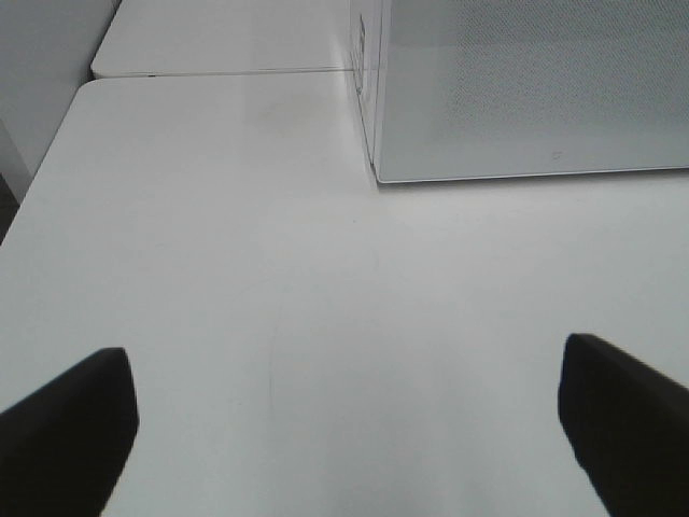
Q: Need the vertical delta between the gripper's pointing axis and the microwave at 477,88 in tool coordinates.
Options: down 1.0 inches | up 1.0 inches
A: up 1.0 inches
Q: What forward advance puts the fingertips level with the microwave at 477,88?
Options: 15.1 inches | 32.8 inches
A: 15.1 inches
Q: On which side, left or right, of the fingers is the microwave at 477,88?
Options: right | left
A: right
